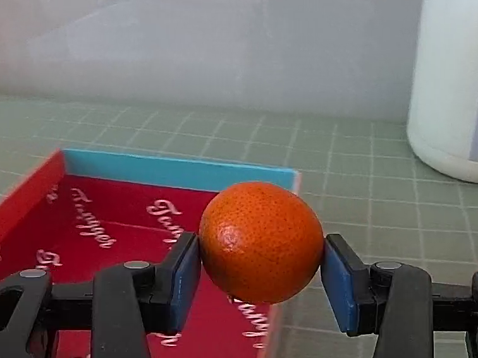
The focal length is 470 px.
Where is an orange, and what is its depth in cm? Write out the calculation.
Position in the image: (260, 235)
Edges: (201, 242), (323, 242)
Apparent size = 323 - 201 = 122 px
Actual size ≈ 3.5 cm
Depth = focal length * actual size / apparent size = 470 * 3.5 / 122 = 13.5 cm
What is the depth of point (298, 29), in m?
0.48
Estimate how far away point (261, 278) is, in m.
0.12
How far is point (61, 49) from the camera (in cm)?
55.9
